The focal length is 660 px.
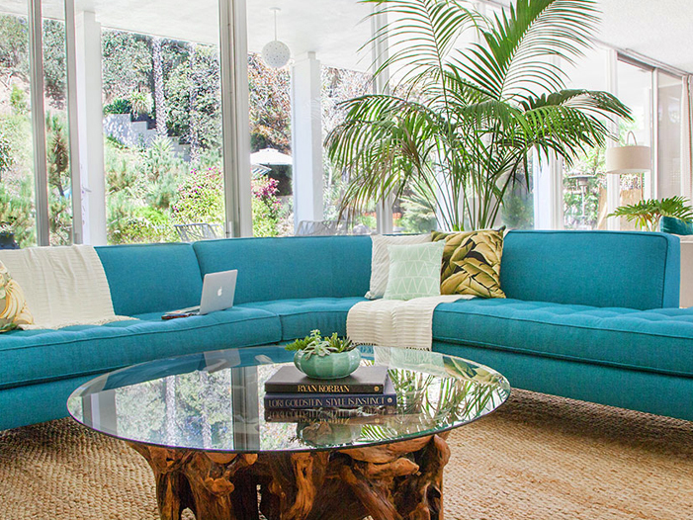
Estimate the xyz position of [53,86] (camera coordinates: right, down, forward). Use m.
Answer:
(-1.57, -0.93, 3.52)

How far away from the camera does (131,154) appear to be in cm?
381

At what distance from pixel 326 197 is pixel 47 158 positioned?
189 cm

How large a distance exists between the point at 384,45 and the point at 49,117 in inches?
99.9

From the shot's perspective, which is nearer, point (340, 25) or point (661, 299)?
point (661, 299)

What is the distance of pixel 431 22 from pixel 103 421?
10.8ft

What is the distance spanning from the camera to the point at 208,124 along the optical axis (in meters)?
4.15

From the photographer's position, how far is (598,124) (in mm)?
3489

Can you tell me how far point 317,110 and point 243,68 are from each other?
0.62 m

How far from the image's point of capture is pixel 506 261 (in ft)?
11.0

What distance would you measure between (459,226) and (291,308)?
4.31ft

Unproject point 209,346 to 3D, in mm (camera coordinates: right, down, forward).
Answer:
(-571, 359, 2743)

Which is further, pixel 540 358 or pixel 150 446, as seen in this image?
pixel 540 358

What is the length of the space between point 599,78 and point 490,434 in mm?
6244

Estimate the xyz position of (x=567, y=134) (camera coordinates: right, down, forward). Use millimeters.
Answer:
(1172, -663, 3550)

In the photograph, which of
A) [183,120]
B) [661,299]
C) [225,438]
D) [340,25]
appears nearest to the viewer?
[225,438]

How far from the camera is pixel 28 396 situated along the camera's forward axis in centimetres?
224

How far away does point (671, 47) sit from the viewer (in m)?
7.67

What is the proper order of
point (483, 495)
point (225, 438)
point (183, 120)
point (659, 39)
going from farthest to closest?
point (659, 39) > point (183, 120) > point (483, 495) > point (225, 438)

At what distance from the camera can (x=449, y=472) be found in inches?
83.4

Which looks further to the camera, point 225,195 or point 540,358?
point 225,195

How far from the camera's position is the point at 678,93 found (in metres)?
9.03

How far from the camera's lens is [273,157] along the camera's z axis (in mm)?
4421
